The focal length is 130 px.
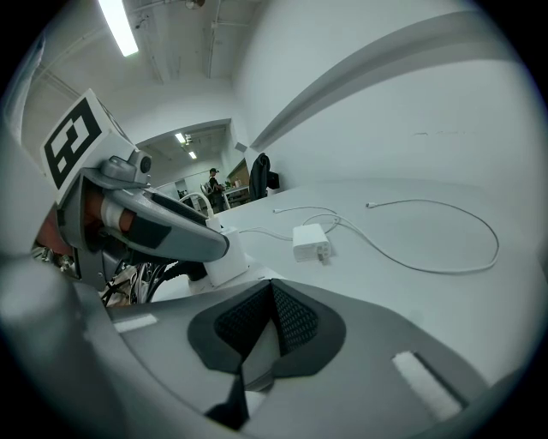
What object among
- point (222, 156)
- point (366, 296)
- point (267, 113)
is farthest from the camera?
point (222, 156)

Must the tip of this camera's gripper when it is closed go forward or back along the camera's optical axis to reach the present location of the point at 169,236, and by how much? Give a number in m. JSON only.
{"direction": "back", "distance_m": 0.031}

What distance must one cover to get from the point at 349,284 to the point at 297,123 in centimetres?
152.5

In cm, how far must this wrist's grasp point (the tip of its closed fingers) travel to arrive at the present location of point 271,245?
14.6

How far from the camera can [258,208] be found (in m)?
0.585

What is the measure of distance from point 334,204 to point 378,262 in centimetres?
28.2

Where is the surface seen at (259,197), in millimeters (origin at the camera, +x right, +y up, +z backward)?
(-202, 250, -1667)

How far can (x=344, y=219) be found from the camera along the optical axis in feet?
0.900

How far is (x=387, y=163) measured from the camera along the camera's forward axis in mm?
609

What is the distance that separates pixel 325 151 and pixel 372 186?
683mm

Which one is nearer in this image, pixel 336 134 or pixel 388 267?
pixel 388 267

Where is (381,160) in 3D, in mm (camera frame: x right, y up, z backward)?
(679, 354, -638)

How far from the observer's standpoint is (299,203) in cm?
50.4

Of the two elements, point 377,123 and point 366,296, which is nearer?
point 366,296

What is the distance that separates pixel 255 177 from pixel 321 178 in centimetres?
89.3

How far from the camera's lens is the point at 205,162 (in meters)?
4.840

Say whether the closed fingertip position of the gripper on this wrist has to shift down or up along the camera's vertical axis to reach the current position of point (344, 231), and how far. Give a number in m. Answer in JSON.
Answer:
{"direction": "up", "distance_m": 0.025}

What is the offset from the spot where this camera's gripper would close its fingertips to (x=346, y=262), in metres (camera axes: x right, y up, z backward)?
(0.105, -0.010, -0.050)

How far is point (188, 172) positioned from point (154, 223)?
6059mm

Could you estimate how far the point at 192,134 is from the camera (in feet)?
11.508

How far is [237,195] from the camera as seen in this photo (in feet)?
13.491

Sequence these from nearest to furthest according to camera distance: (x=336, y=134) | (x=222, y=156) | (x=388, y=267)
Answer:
(x=388, y=267) < (x=336, y=134) < (x=222, y=156)

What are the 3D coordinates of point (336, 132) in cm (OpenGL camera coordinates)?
(48.8, 66.6, -85.4)

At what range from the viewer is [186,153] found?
442.5 cm

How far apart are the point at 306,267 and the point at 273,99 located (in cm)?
168.9

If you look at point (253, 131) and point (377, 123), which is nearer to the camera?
point (377, 123)

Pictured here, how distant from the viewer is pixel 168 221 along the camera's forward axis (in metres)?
0.074
